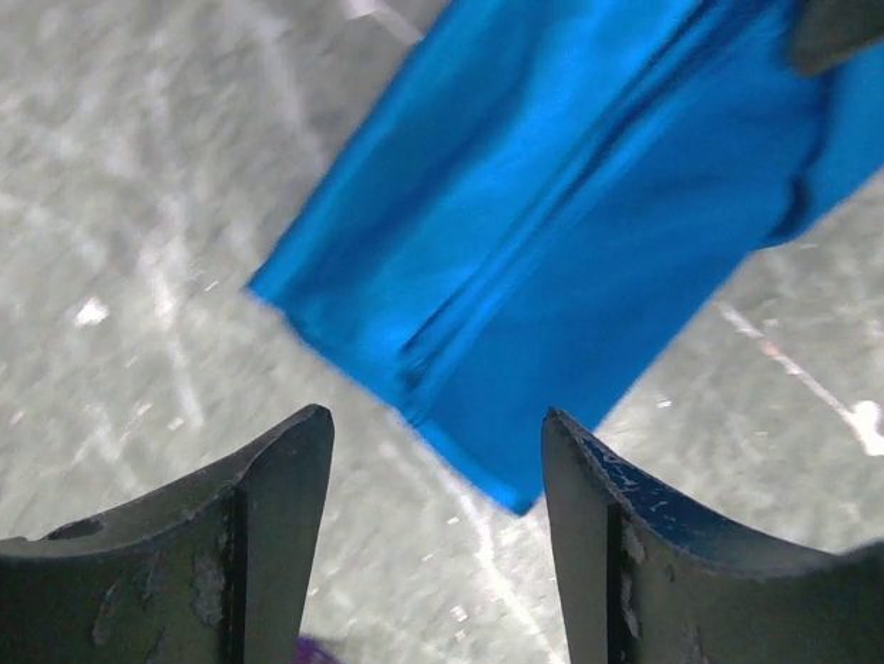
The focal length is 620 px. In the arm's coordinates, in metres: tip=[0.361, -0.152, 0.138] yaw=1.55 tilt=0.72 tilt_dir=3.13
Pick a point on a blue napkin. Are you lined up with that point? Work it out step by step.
Blue napkin: pixel (597, 146)
Going straight down, the gripper lands at: (450, 341)
Error right in the image ≈ 0.060 m
Error up in the image ≈ 0.082 m
Image right, in the arm's axes = (cos(yaw), sin(yaw)) = (cos(1.55), sin(1.55)) = (0.021, 1.000)
Image up, in the arm's axes = (-sin(yaw), cos(yaw)) = (-1.000, 0.021)
Move = error right × image right + error up × image up = 0.060 × (0.021, 1.000) + 0.082 × (-1.000, 0.021) = (-0.081, 0.062) m
Goal = tip + move = (0.361, -0.152) + (-0.081, 0.062) = (0.280, -0.090) m
Length of the move = √((-0.081)² + 0.062²) = 0.102 m
Lined up (within 0.02 m)? 0.102 ≥ 0.02, so no
